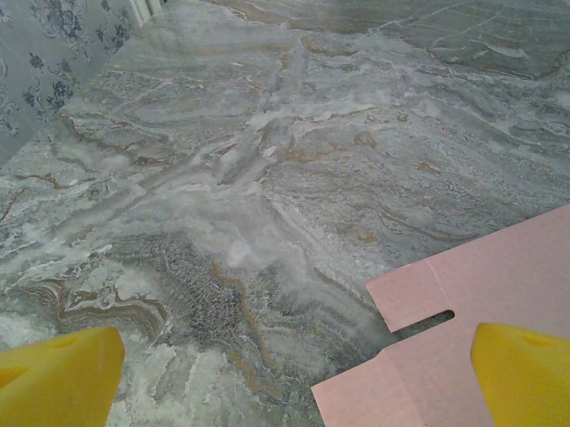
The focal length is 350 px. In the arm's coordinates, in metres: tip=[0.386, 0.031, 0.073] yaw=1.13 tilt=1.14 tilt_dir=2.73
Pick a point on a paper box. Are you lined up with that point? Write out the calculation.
Paper box: at (485, 285)
Spot straight below the gripper: (301, 395)
Gap right in the picture ≈ 0.085 m
Gap up in the picture ≈ 0.045 m
Picture right, in the arm's axes = (cos(yaw), sin(yaw)) = (cos(1.13), sin(1.13)) = (0.427, 0.904)
Picture up, in the arm's axes = (-sin(yaw), cos(yaw)) = (-0.904, 0.427)
Move = gap right × picture right + gap up × picture up = 0.085 × (0.427, 0.904) + 0.045 × (-0.904, 0.427) = (-0.004, 0.096) m
Target = tip + move = (0.386, 0.031) + (-0.004, 0.096) = (0.382, 0.127) m
Distance to move = √((-0.004)² + 0.096²) = 0.096 m
Lined up (within 0.02 m)? 0.096 ≥ 0.02, so no
